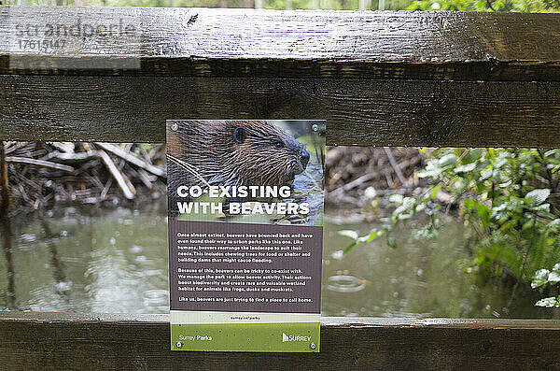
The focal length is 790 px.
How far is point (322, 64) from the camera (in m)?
1.423
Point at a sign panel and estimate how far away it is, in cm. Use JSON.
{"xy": [245, 234], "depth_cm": 151.2}
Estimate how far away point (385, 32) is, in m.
1.465
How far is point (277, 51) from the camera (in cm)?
142.8
